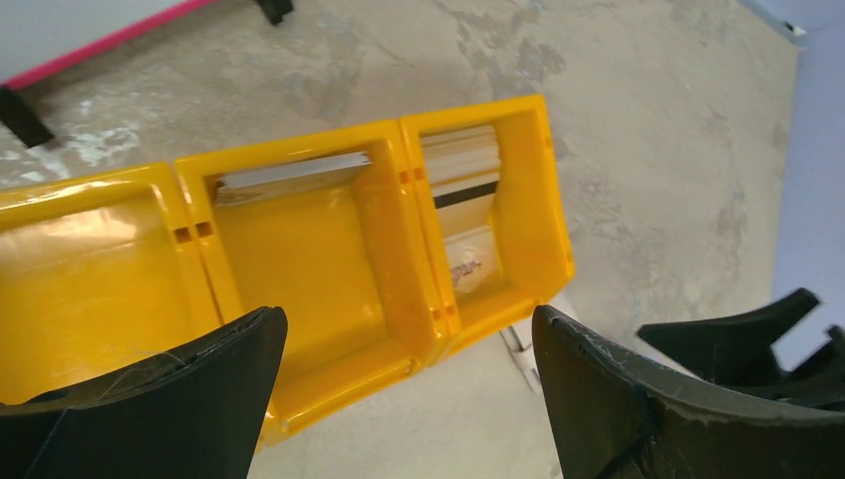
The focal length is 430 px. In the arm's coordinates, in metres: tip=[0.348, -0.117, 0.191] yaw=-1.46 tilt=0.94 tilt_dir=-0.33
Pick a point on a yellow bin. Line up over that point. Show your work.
Yellow bin: pixel (315, 249)
Where the gripper would land: (289, 276)
Gap right in the picture ≈ 0.018 m
Gap up in the picture ≈ 0.018 m
Picture right, in the arm's axes = (cos(yaw), sin(yaw)) = (cos(-1.46), sin(-1.46)) = (0.111, -0.994)
Picture up, in the arm's axes = (-sin(yaw), cos(yaw)) = (0.994, 0.111)
Move = gap right · picture right + gap up · picture up = 0.018 · (0.111, -0.994) + 0.018 · (0.994, 0.111) = (0.020, -0.016) m
Goal = tip + move = (0.348, -0.117) + (0.020, -0.016) = (0.368, -0.133) m
Length of the move = √(0.020² + (-0.016)²) = 0.026 m
Lined up before the move (within 0.02 m)? 0.026 ≥ 0.02, so no
